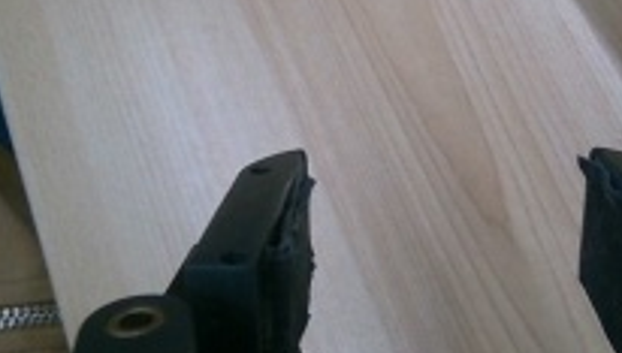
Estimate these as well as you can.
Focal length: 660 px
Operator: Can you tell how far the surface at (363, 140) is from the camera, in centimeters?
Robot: 18.1
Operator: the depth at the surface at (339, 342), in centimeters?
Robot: 17.0
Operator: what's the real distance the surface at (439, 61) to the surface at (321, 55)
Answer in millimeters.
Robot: 35
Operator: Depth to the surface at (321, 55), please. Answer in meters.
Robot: 0.191
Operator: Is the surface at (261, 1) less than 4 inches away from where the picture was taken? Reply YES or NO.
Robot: NO
